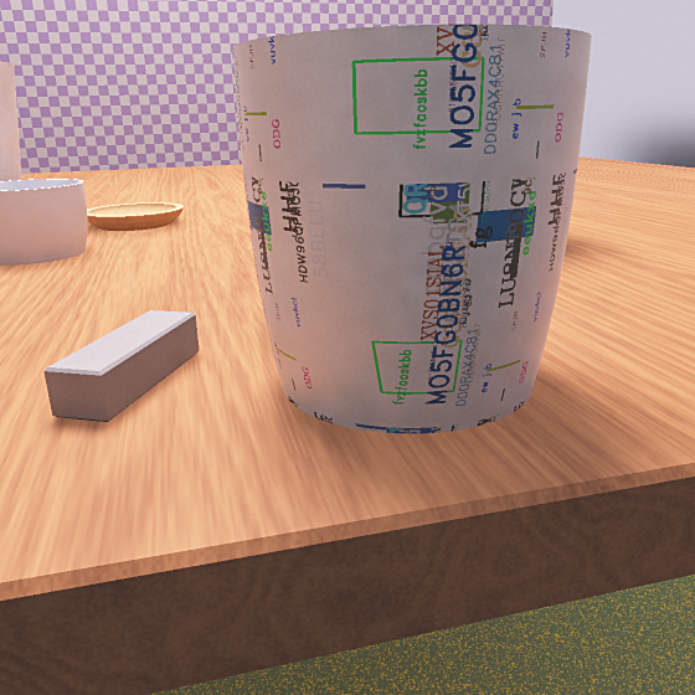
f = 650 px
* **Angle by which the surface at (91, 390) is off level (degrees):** 90 deg
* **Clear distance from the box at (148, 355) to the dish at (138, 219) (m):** 0.239 m
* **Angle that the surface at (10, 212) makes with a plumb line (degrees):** 2 deg
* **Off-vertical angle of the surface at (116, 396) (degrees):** 0 deg
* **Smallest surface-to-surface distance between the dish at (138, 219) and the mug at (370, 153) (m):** 0.221 m
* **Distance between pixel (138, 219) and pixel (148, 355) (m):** 0.273 m
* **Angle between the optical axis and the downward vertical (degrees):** 70 deg
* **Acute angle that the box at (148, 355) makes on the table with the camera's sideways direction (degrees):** 76 deg
